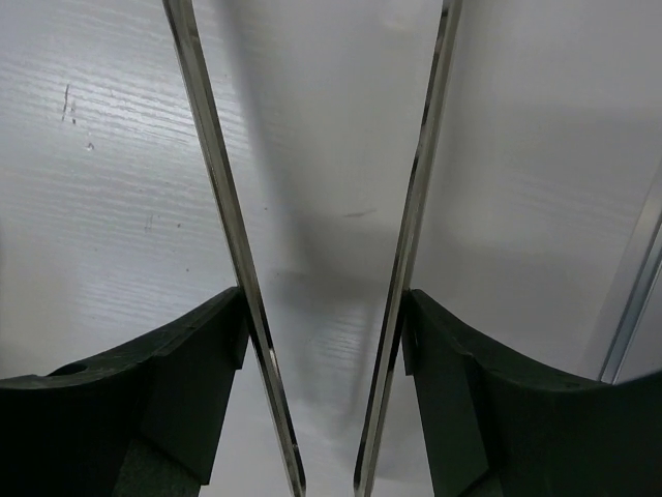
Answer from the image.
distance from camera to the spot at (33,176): 162 millimeters
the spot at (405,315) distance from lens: 148 millimeters
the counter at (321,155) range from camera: 159 millimeters
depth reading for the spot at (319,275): 170 millimeters
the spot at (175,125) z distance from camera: 157 millimeters
